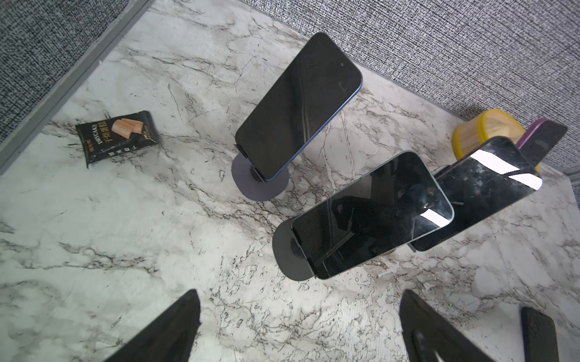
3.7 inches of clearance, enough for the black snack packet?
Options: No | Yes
Yes
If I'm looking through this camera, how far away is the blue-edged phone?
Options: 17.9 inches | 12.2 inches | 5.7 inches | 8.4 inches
8.4 inches
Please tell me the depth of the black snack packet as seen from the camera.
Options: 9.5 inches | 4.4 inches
9.5 inches
